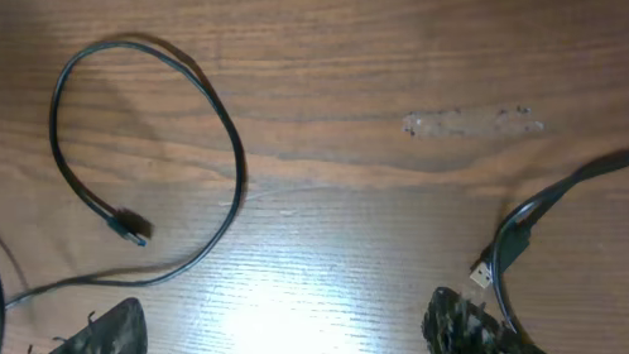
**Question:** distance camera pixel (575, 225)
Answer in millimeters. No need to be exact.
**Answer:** 267 millimetres.

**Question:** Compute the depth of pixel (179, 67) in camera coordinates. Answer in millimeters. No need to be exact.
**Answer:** 290 millimetres.

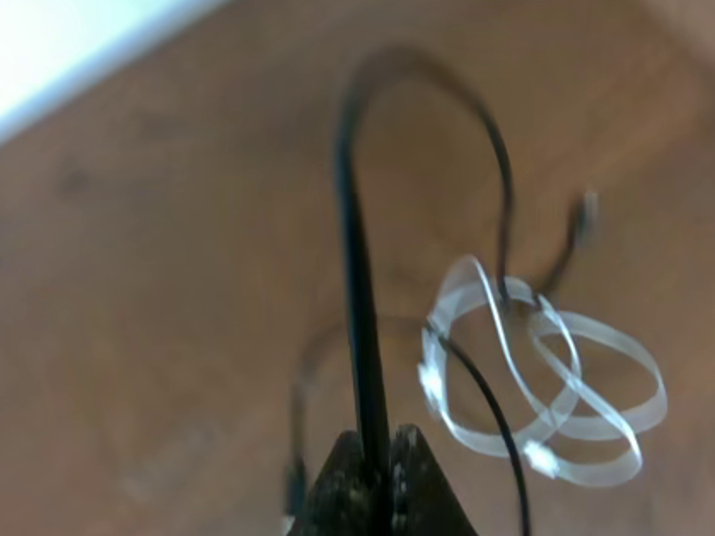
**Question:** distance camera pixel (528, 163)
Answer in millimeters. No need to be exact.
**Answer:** 426 millimetres.

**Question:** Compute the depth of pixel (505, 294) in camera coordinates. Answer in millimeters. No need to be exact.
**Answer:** 399 millimetres.

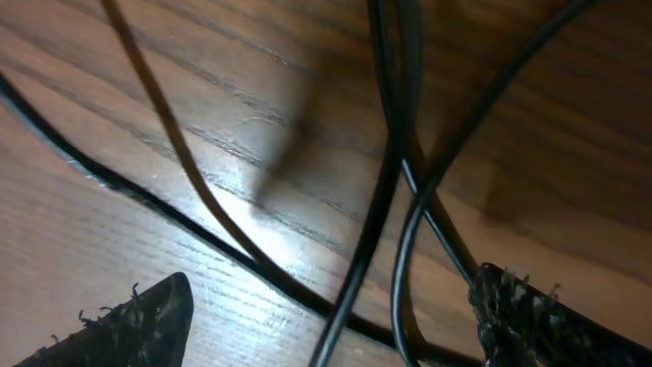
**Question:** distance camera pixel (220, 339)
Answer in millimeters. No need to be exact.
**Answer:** 143 millimetres.

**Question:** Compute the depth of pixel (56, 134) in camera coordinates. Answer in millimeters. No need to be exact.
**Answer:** 117 millimetres.

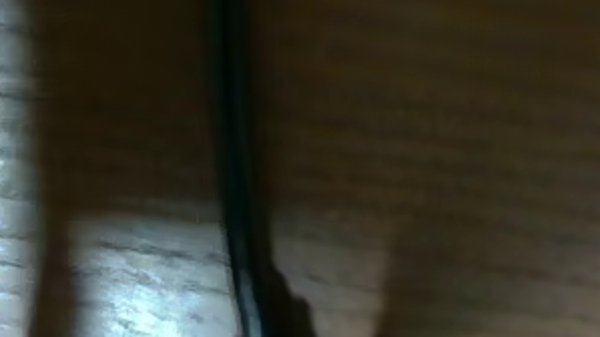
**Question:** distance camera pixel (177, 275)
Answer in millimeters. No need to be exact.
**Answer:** 84 millimetres.

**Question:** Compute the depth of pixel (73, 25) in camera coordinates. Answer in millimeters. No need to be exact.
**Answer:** 68 millimetres.

